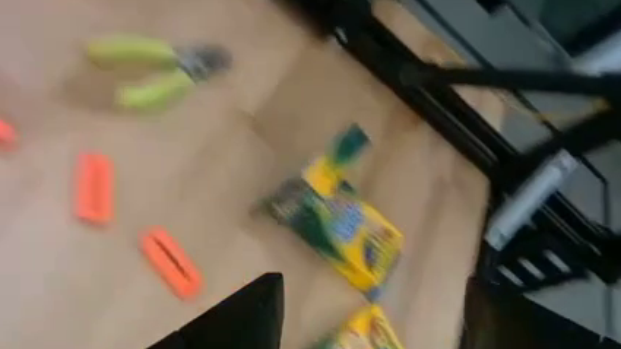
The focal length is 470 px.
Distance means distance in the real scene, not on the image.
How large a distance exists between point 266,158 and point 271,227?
74 millimetres

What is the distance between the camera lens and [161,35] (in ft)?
1.569

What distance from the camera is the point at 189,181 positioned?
42.5cm

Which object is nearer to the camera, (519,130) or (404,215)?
(404,215)

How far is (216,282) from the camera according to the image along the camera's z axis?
0.398 m

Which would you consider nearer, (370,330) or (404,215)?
(370,330)

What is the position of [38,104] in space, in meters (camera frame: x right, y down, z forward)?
(-0.214, -0.055, 0.385)

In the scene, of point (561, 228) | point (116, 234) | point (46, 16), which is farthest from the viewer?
point (561, 228)

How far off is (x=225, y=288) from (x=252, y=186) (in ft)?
0.345

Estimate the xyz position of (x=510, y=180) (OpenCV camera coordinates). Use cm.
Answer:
(28.9, 0.9, 67.3)

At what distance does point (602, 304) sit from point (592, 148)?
2376mm

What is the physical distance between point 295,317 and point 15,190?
24.4 cm

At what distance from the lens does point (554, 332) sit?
2.85 inches

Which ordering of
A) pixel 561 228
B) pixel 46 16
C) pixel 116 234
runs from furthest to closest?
pixel 561 228 > pixel 46 16 > pixel 116 234

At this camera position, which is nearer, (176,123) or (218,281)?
(218,281)

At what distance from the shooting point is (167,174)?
417mm

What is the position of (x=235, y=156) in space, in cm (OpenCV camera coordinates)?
(-7.2, -1.6, 46.4)

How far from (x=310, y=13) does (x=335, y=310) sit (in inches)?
14.40

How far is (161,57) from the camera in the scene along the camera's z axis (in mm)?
452

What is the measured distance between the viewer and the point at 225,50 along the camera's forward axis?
0.517m

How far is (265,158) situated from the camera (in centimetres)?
48.2

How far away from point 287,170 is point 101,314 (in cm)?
22.4

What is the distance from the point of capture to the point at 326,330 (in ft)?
1.425
